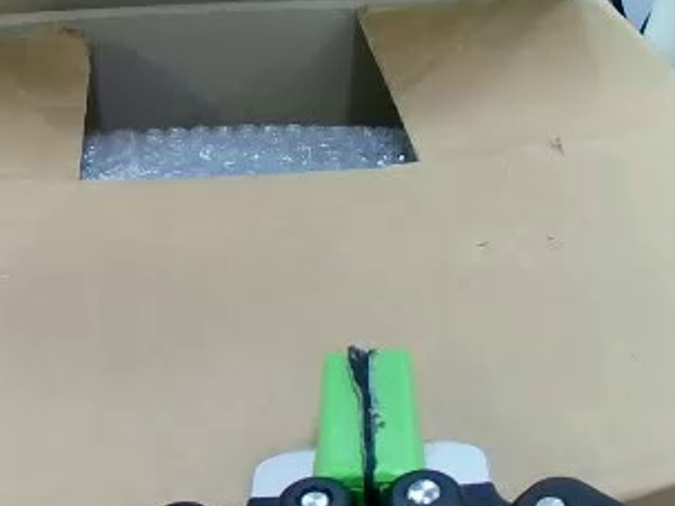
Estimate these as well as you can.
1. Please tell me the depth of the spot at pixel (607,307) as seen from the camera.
About 20.1 centimeters.
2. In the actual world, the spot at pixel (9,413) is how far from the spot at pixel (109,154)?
About 12.7 centimeters.
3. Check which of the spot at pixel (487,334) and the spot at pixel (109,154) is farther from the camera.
The spot at pixel (109,154).
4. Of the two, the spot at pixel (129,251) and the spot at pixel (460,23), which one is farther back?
The spot at pixel (460,23).
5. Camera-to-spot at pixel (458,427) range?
About 17.1 centimeters.
